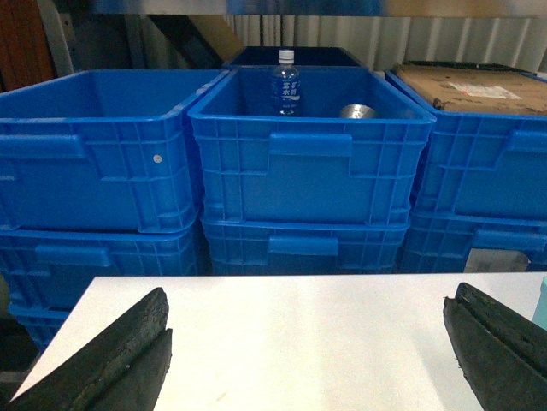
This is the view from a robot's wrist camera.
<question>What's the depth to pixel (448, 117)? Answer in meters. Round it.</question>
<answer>0.46</answer>
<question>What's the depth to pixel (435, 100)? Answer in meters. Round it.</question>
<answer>0.50</answer>
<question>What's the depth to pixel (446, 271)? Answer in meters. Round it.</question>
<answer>0.59</answer>
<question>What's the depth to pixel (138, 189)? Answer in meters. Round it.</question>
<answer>0.44</answer>
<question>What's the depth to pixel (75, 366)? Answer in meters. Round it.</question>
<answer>0.07</answer>
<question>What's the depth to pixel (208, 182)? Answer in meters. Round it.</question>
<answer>0.48</answer>
